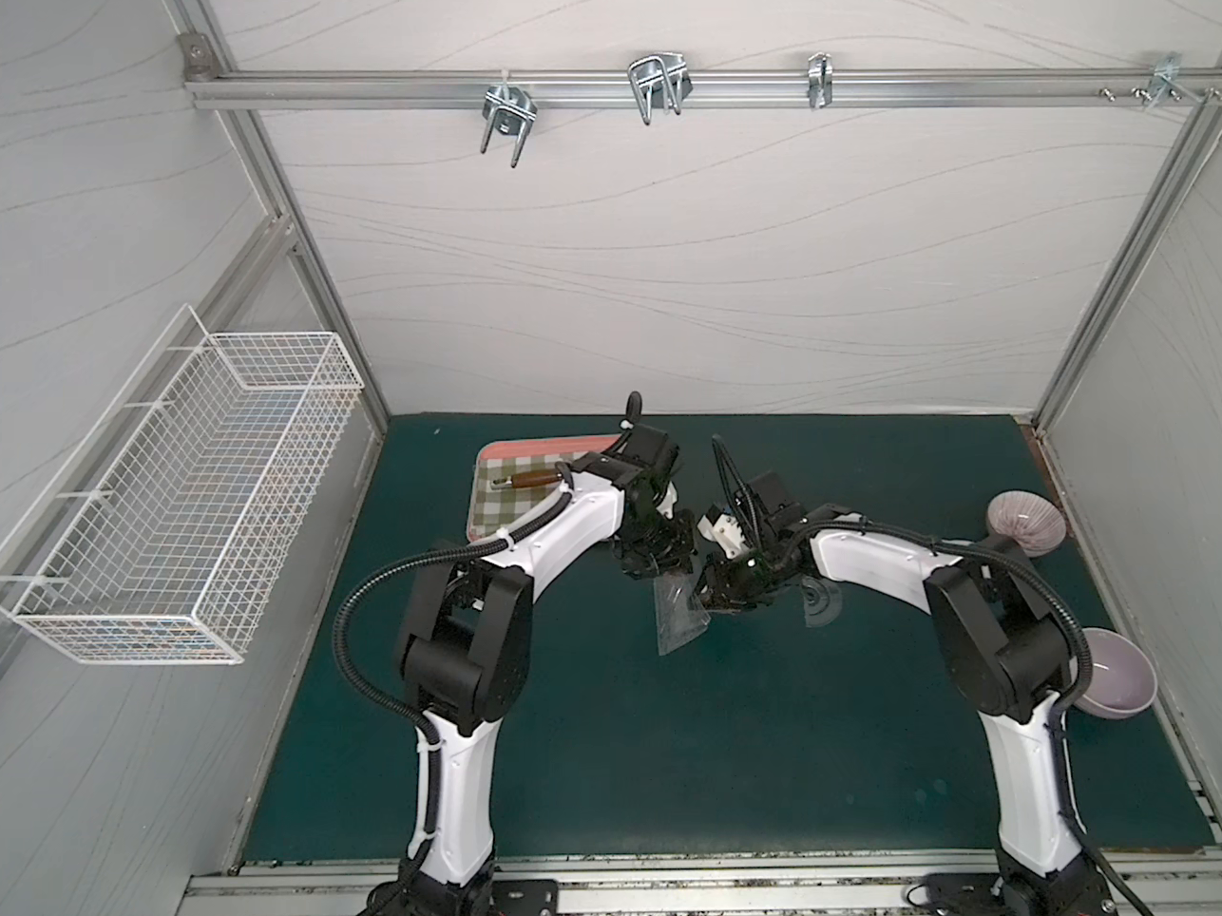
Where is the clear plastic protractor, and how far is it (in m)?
(822, 601), 1.012 m
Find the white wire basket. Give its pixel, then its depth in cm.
(163, 530), 69.3 cm
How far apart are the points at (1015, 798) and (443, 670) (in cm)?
51.7
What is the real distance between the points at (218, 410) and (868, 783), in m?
0.877
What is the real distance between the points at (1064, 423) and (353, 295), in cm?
121.0
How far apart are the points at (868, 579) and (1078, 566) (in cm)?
56.2
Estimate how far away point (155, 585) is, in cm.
65.4
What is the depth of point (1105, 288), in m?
1.055
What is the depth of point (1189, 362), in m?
0.928
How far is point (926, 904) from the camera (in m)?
0.766
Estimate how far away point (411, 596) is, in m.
0.552
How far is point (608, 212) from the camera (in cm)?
96.9
